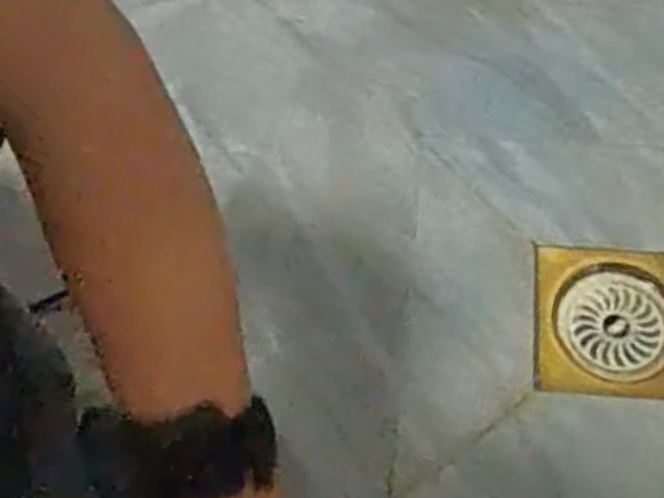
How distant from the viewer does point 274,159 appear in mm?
595

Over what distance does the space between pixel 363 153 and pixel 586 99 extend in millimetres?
164

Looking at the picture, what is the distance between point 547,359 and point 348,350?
4.80 inches

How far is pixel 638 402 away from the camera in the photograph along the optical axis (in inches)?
19.82

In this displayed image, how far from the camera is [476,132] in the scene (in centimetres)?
60.3

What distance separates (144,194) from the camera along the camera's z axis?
306 mm

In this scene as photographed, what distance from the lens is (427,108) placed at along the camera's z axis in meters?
0.615

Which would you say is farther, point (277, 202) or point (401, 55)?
point (401, 55)

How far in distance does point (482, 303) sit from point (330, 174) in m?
0.137

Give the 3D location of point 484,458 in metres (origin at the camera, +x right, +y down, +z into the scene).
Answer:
(0.087, 0.119, 0.488)

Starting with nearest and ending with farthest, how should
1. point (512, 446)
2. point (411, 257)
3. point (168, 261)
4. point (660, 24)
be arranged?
point (168, 261), point (512, 446), point (411, 257), point (660, 24)

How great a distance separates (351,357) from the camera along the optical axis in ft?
1.710

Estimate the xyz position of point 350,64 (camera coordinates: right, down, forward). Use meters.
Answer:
(0.014, -0.137, 0.641)

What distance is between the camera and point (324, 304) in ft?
1.779

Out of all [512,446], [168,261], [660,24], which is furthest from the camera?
[660,24]

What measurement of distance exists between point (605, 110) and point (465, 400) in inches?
9.47

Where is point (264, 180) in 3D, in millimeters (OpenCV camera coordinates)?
(-46, -47, 587)

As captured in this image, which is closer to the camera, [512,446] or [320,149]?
[512,446]

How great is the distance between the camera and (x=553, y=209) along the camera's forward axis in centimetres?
57.5

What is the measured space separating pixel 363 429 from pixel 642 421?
0.532 feet

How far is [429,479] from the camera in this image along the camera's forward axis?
0.483m

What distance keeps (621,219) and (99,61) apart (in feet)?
1.272

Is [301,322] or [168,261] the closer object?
[168,261]
